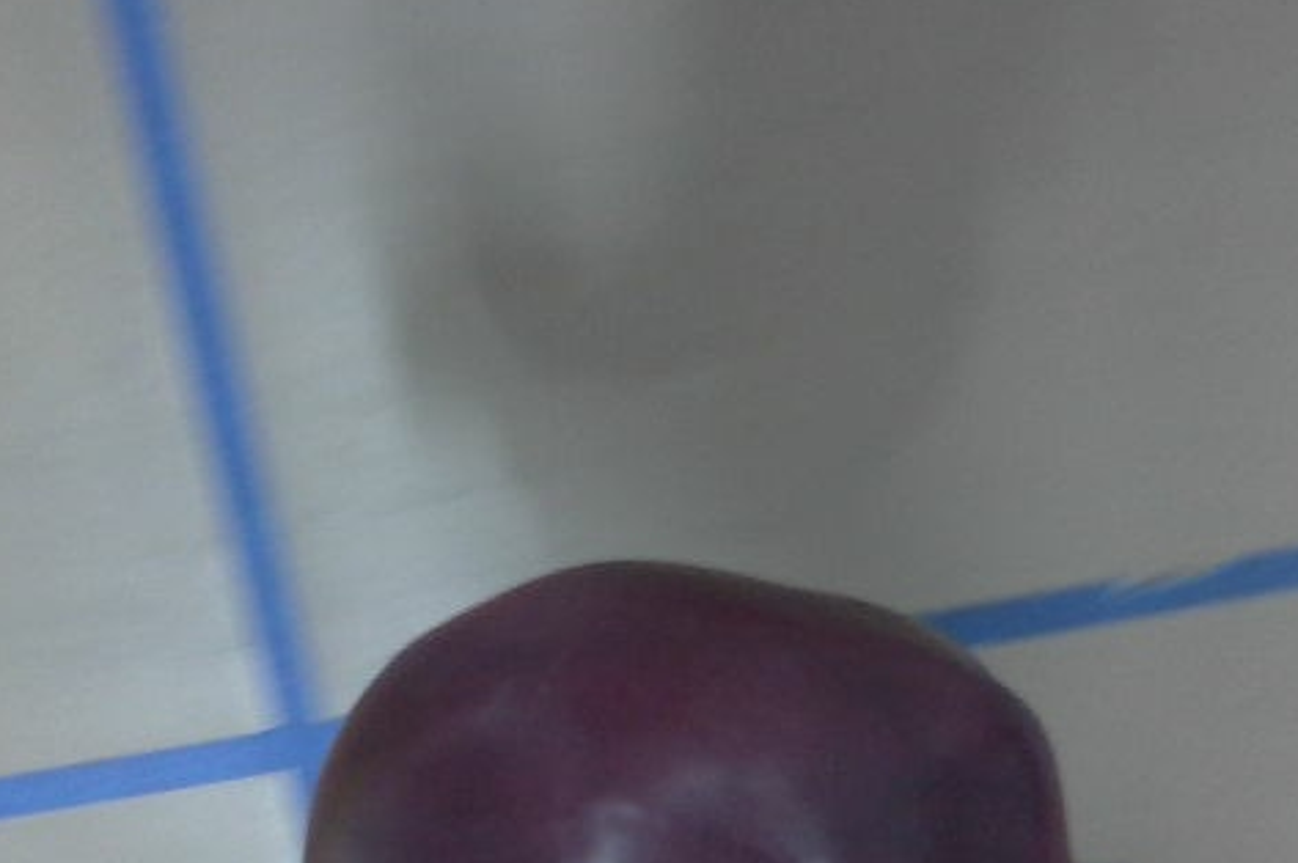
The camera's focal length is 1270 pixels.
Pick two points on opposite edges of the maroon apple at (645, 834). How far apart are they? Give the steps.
Actual size ≈ 8.4 cm
Edges: (309, 834), (1065, 834)
Size in pixels = 1065 - 309 = 756 px
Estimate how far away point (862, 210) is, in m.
0.250
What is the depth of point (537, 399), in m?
0.259
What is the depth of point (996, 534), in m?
0.269
